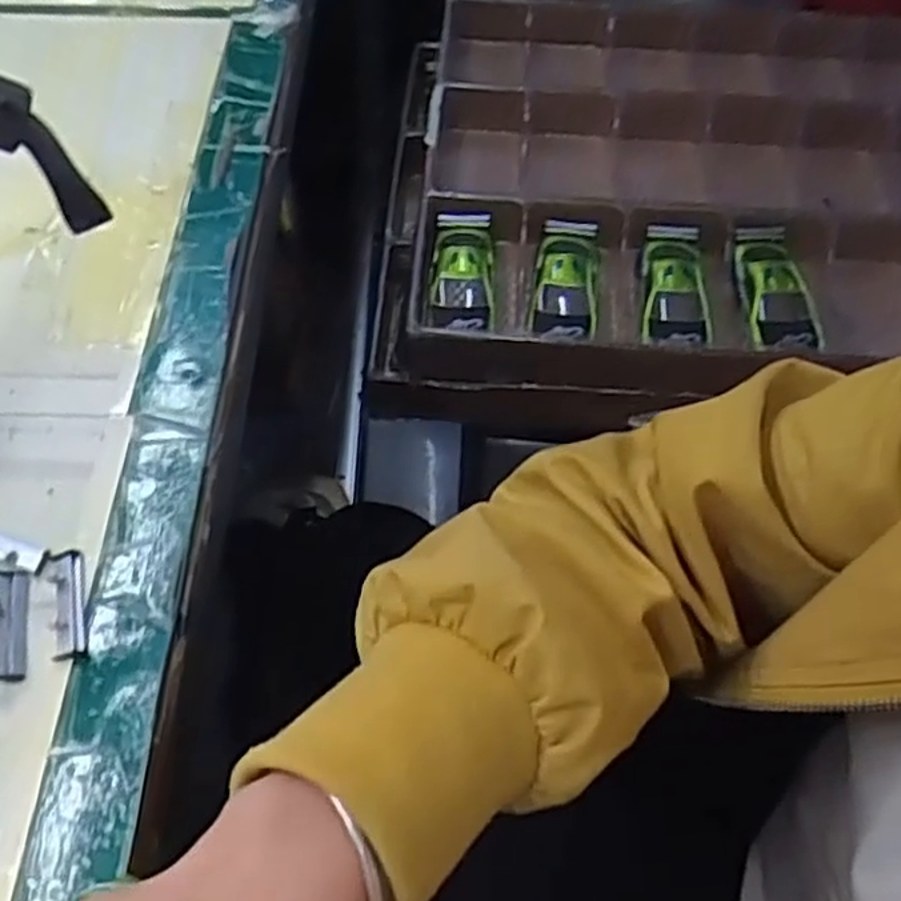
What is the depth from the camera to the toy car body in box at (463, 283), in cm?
68.0
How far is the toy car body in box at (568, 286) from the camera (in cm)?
66.6
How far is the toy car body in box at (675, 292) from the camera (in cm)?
66.7
